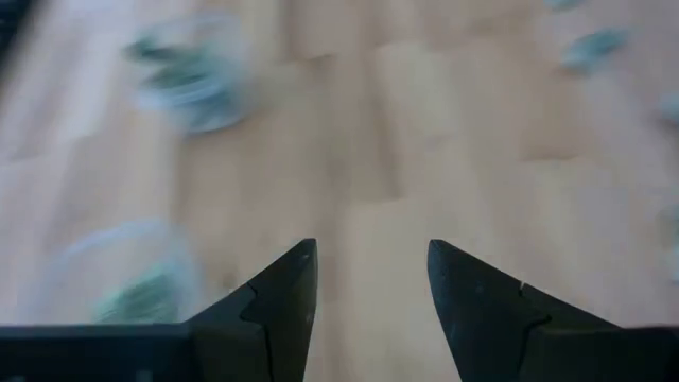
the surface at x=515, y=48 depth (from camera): 28.8 centimeters
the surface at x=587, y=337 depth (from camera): 4.6 centimeters
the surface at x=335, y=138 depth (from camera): 27.3 centimeters
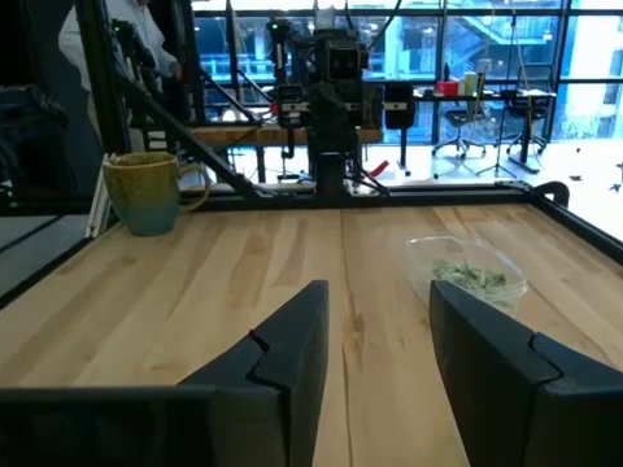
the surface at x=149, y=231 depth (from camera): 65.9 centimeters
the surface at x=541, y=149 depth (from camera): 427.1 centimeters
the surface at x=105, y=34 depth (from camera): 68.2 centimeters
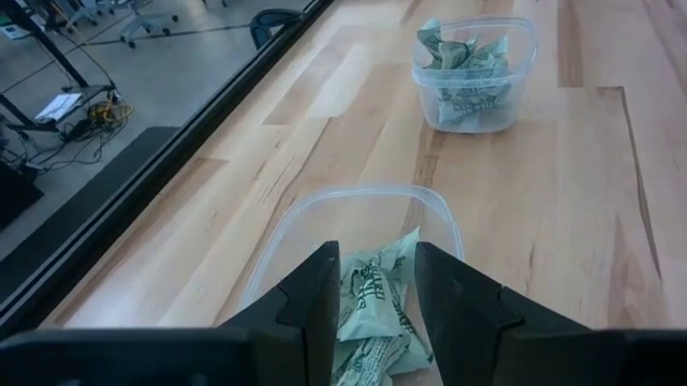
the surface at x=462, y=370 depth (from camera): 7.3 centimeters
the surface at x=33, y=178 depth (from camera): 211.7 centimeters
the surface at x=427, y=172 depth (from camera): 25.2 centimeters
